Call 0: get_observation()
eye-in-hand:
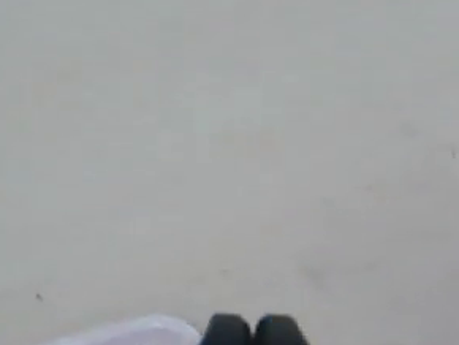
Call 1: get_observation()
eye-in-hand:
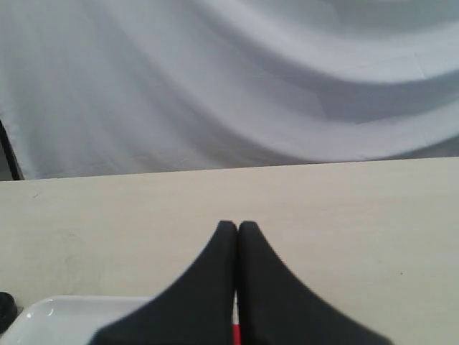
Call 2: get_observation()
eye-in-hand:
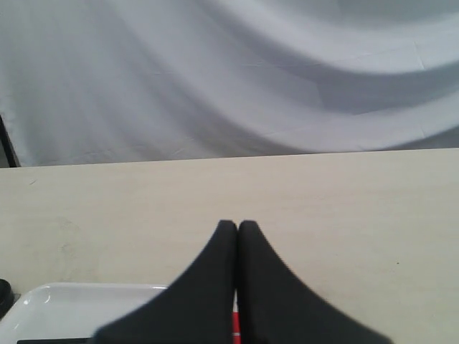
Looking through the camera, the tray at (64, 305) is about 39.4 cm away.
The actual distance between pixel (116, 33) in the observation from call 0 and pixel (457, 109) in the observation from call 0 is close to 23.7 cm.
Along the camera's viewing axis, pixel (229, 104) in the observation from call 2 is 122.8 cm out.
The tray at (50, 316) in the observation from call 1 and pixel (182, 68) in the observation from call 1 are 91.8 cm apart.
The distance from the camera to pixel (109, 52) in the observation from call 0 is 53.5 cm.
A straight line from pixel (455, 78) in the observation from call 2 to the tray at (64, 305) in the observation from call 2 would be 126.8 cm long.
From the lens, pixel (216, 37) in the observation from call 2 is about 113.4 cm away.
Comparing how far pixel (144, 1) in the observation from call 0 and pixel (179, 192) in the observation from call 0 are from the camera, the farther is pixel (144, 1) in the observation from call 0.
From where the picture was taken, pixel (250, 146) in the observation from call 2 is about 129.1 cm away.
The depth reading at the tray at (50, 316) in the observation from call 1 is 39.5 cm.
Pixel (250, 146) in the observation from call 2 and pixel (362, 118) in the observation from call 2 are 40.2 cm apart.
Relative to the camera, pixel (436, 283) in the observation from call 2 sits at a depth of 39.6 cm.
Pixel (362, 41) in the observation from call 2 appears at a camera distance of 112.1 cm.
